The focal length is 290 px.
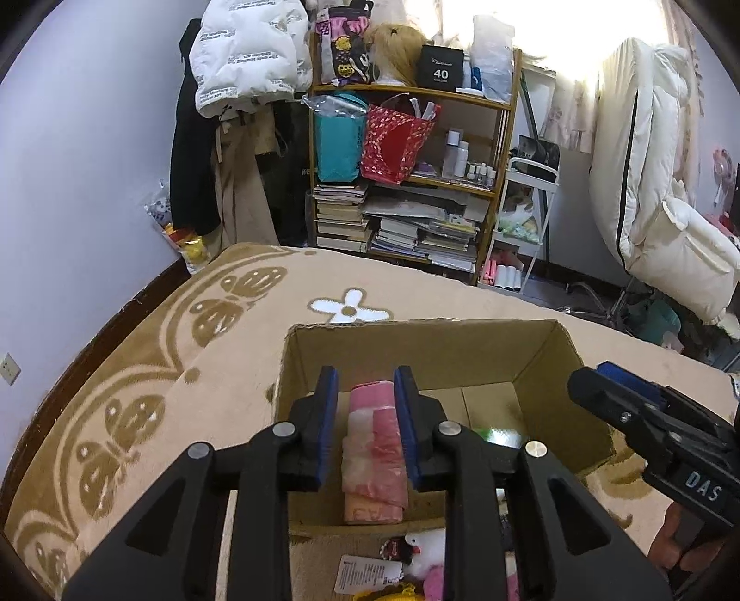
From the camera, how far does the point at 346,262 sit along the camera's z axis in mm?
493

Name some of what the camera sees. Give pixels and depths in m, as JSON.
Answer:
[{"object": "open cardboard box", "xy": [416, 352], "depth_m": 0.241}, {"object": "beige patterned blanket", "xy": [139, 370], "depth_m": 0.290}]

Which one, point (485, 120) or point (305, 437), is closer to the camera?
point (305, 437)

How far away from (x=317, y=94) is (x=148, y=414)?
1.01 m

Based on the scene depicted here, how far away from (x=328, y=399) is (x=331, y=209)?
1019mm

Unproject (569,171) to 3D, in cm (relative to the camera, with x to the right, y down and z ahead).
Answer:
(88.3, -56.4, 90.7)

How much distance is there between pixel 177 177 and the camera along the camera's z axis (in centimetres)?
76.8

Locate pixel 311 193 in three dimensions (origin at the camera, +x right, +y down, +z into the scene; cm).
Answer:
(-20.9, -41.4, 102.5)

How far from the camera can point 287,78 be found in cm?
58.0

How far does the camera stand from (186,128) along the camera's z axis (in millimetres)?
684

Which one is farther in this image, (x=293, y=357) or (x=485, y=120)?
(x=485, y=120)

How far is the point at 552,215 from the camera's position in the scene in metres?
1.05

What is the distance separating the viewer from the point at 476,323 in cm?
22.1

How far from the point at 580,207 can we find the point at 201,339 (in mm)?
1446

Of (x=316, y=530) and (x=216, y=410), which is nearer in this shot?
(x=316, y=530)

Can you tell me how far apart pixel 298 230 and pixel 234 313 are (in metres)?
0.89

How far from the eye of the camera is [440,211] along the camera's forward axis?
101.9 centimetres

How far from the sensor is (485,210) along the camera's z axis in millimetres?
970
